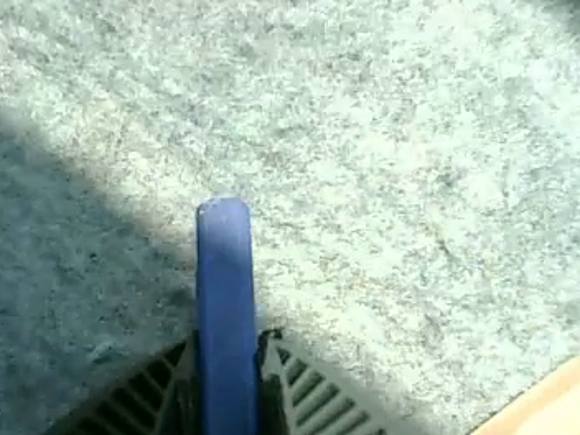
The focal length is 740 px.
Query: With point (x=231, y=351) as zero, what's the depth of the grey carpet seen at (x=455, y=102)? Round it.
Result: 1 inch
Query: Quick one: depth of point (x=126, y=101)?
a. 5 inches
b. 3 inches
c. 12 inches
Result: a.
Query: Not the pixel distance, the real one: how far is point (x=391, y=27) from point (x=2, y=7)?
a. 5 inches
b. 3 inches
c. 16 inches
d. 9 inches
Result: b.
Query: I'm checking: point (x=2, y=7) further than 6.9 inches from the camera?
a. No
b. Yes
Result: a.
Query: What's the as-the-crow-flies distance from point (x=348, y=320) to the grey carpet seen at (x=455, y=102)?
a. 2 inches
b. 3 inches
Result: a.
Query: Not the pixel distance, the real one: how far is point (x=412, y=66) from point (x=126, y=101)? Round it.
Result: 2 inches
